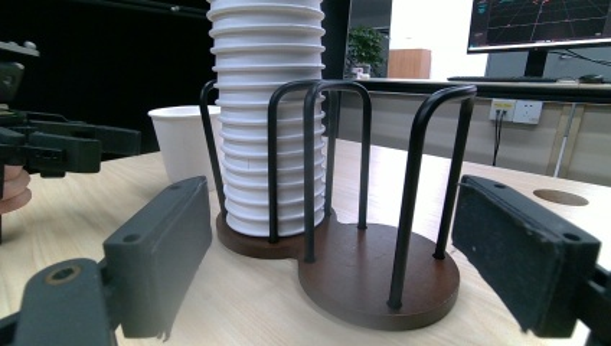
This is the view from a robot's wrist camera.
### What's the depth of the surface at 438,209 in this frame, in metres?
0.330 m from the camera.

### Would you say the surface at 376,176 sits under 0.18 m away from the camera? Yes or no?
No

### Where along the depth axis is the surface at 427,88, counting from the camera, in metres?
Roughly 1.102 m from the viewpoint.

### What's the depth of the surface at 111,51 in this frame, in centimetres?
That's 108.3 cm.

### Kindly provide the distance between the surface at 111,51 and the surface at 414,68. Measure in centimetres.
Just about 376.6 cm.

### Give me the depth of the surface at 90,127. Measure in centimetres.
About 27.8 cm.

